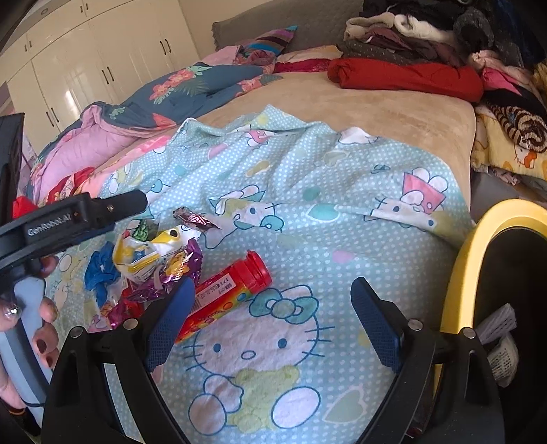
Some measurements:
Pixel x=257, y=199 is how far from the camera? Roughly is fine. 254 mm.
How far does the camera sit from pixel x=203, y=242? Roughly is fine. 218 mm.
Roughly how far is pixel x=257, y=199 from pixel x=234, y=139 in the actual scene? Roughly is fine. 150 mm.
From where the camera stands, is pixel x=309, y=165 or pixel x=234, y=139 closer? Pixel x=309, y=165.
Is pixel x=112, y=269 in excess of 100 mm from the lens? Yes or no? Yes.
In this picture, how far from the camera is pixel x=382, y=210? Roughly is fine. 177 mm.
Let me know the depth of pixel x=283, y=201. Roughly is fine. 238 mm.
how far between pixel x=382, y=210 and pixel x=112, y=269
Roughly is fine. 306 mm.
